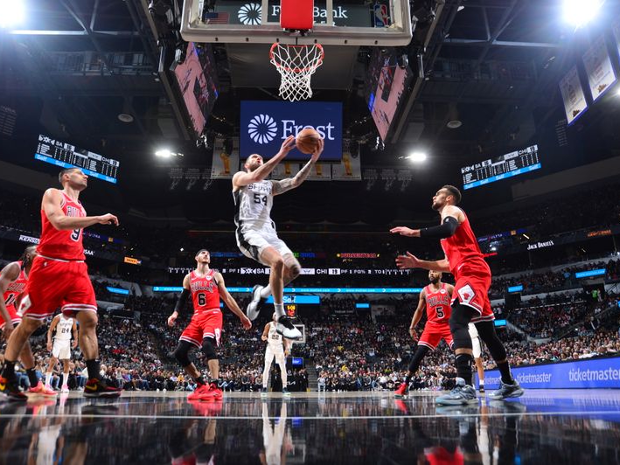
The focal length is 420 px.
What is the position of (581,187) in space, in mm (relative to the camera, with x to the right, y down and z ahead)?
(17706, -2932, 27421)

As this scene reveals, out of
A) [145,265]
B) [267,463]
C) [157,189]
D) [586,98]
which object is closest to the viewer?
[267,463]

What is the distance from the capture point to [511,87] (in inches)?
529

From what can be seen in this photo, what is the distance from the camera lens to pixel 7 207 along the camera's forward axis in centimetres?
2591

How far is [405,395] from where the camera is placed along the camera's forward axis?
7362 millimetres

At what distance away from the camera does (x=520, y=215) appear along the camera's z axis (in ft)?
99.5

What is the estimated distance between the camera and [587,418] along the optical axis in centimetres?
252

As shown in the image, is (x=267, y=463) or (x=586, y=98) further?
(x=586, y=98)

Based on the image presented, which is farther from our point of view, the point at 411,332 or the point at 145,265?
the point at 145,265

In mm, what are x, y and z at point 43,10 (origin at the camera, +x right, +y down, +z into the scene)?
(-7973, -6651, 12601)

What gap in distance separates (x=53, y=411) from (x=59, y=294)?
122 centimetres

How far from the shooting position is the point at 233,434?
79.0 inches

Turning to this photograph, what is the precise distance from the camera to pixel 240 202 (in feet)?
15.8

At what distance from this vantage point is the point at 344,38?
5855 mm

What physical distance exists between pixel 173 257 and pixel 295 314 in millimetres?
10428

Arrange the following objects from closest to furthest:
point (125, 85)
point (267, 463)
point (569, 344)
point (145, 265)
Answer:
point (267, 463), point (125, 85), point (569, 344), point (145, 265)

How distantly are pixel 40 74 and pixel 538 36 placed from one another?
1610 centimetres

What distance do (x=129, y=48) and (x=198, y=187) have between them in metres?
12.2

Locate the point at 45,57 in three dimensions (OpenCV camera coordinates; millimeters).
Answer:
(-8260, -5464, 13141)

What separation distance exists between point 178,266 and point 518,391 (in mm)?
30849

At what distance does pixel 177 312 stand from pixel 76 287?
2.41 meters

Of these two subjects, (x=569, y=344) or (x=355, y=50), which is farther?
(x=569, y=344)

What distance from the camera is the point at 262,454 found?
1499 mm
